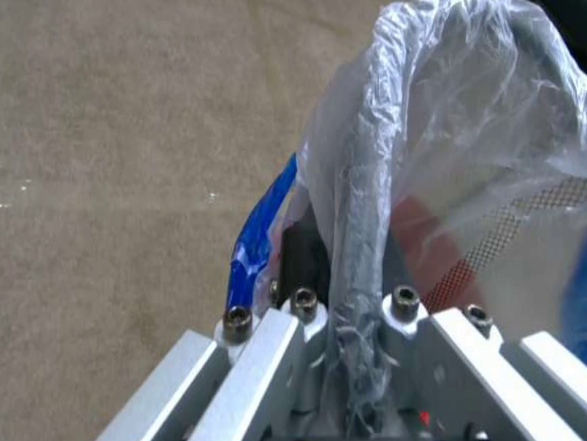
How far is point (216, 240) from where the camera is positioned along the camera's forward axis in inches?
23.42

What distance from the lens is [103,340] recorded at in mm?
458

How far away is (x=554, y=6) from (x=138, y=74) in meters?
2.673

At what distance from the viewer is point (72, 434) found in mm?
401

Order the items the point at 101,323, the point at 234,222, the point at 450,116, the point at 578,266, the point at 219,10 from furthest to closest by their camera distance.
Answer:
the point at 219,10 > the point at 234,222 > the point at 101,323 > the point at 578,266 > the point at 450,116

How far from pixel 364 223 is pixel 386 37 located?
1.99 inches

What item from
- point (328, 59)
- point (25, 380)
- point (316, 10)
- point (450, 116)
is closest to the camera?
point (450, 116)

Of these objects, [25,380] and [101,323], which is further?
[101,323]

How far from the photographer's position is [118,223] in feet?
1.778

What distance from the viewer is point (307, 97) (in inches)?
35.61

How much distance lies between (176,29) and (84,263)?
20.64 inches

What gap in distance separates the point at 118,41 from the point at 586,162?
828 mm

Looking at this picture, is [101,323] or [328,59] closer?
[101,323]

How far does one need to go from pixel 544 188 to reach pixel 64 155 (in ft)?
2.144

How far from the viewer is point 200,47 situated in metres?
0.830

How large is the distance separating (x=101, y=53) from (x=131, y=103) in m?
0.121

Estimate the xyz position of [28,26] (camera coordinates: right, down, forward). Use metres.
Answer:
(-0.518, -0.285, 0.657)

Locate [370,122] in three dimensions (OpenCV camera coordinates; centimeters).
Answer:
(2.5, -2.3, 10.4)

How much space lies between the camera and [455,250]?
19.7 centimetres

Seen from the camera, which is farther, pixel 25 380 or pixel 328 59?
pixel 328 59

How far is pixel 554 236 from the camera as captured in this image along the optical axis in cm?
17.6

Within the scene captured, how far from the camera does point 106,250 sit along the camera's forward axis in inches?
20.29

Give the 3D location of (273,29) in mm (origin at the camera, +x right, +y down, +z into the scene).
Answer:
(-60, -435, 1004)
